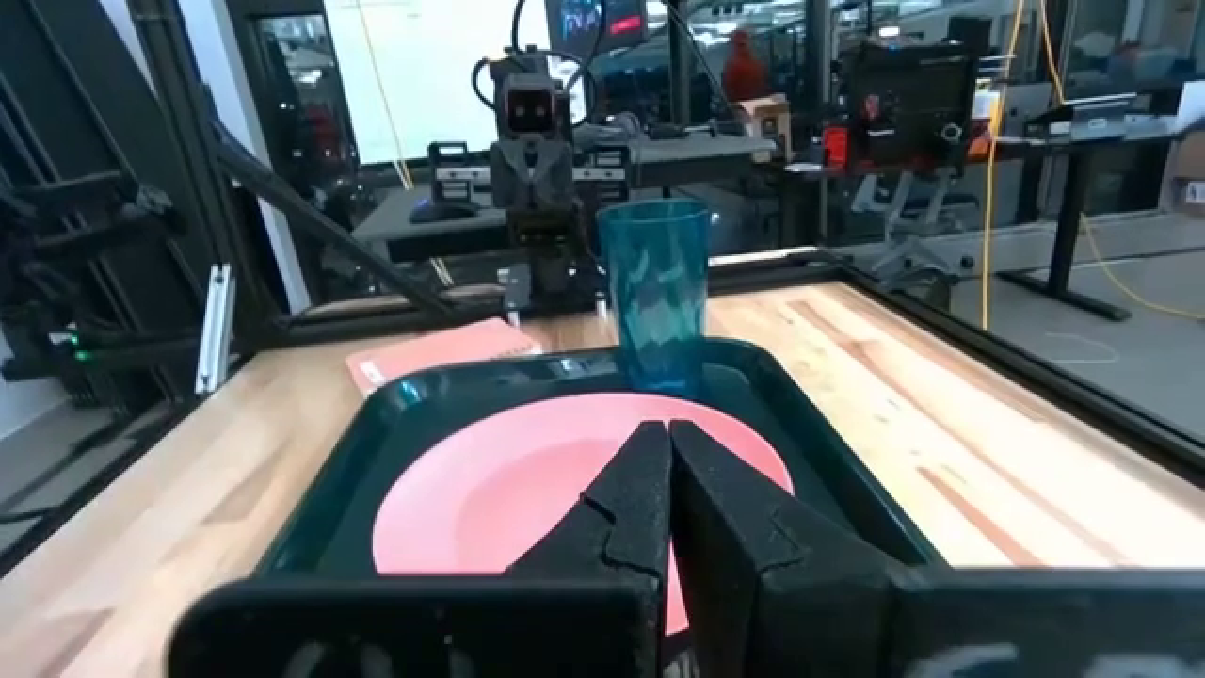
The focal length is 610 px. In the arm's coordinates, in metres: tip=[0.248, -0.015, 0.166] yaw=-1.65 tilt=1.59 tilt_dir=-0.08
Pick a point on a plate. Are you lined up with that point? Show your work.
Plate: pixel (494, 494)
Where the gripper would land, going straight down: below the image
Gap right in the image ≈ -0.102 m
Gap up in the image ≈ 0.255 m
Image right, in the arm's axes = (cos(yaw), sin(yaw)) = (cos(-1.65), sin(-1.65)) = (-0.079, -0.997)
Image up, in the arm's axes = (-sin(yaw), cos(yaw)) = (0.997, -0.079)
Move = gap right × image right + gap up × image up = -0.102 × (-0.079, -0.997) + 0.255 × (0.997, -0.079) = (0.262, 0.082) m
Target = tip + move = (0.248, -0.015) + (0.262, 0.082) = (0.510, 0.067) m
Length of the move = √(0.262² + 0.082²) = 0.275 m
Lined up (within 0.02 m)? 0.275 ≥ 0.02, so no
